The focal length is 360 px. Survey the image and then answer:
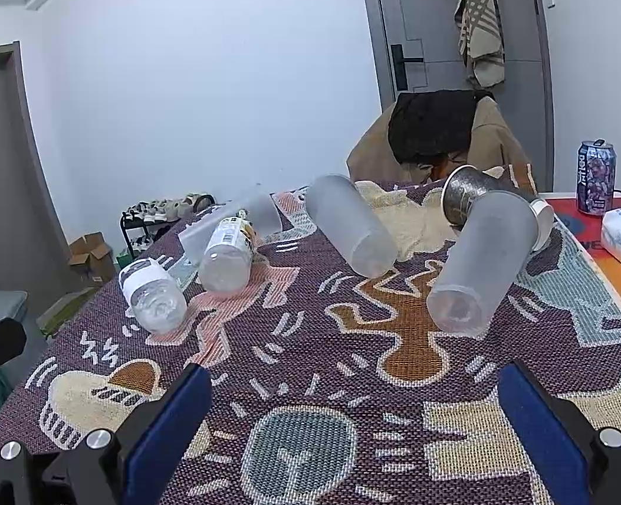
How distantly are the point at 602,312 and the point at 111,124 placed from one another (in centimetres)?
255.9

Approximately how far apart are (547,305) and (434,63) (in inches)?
63.55

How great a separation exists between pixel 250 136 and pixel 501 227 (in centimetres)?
178.1

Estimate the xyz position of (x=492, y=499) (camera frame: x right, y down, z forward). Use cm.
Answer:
(10.0, 14.4, 15.3)

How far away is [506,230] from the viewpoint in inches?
12.51

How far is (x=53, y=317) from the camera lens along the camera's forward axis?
2.291 metres

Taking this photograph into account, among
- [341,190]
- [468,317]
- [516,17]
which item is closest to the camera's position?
[468,317]

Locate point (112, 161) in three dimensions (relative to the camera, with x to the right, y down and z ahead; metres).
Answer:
(-1.363, -0.615, 2.159)

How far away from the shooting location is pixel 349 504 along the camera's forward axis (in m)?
0.179

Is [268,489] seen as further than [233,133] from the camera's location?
No

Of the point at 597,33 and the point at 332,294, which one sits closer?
the point at 332,294

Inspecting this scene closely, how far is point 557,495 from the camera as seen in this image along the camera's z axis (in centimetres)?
5.7

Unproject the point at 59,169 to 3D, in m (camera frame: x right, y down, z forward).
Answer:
(-1.979, -0.642, 2.282)

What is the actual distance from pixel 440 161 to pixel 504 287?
2.644 feet

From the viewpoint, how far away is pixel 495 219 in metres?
0.331

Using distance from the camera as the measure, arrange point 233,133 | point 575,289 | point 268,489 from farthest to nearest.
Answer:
point 233,133 > point 575,289 > point 268,489

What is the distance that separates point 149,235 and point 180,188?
1.233ft

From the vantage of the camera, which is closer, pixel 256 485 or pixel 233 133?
pixel 256 485

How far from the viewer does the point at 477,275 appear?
0.914 feet

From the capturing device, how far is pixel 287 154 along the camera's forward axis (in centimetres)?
191.6

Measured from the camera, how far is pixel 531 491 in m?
0.148

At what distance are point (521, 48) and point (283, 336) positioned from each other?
71.78 inches

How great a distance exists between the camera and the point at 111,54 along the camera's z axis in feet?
5.951
